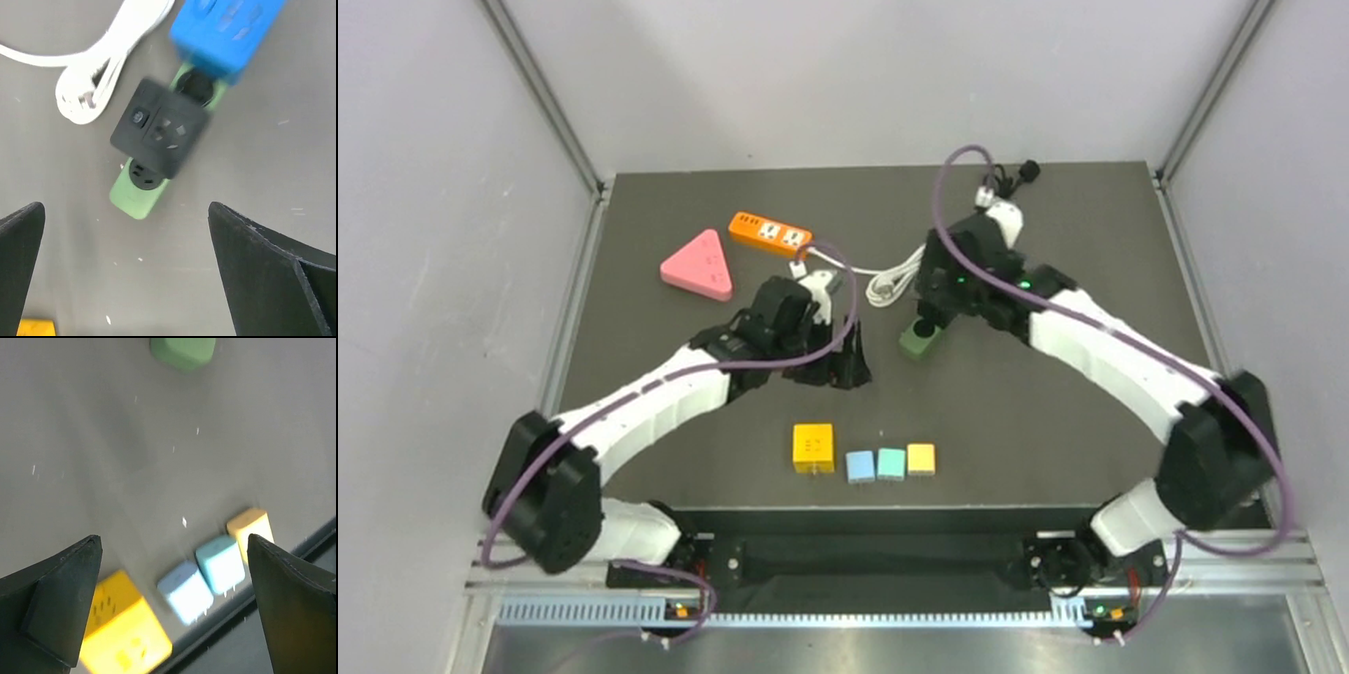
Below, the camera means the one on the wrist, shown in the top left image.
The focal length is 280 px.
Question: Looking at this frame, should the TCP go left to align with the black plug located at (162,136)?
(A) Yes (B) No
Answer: (B) No

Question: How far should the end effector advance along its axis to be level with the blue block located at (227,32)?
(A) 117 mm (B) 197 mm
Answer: (A) 117 mm

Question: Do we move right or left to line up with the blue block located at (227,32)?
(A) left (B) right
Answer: (B) right

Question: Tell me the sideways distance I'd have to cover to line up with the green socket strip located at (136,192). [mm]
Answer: right: 8 mm

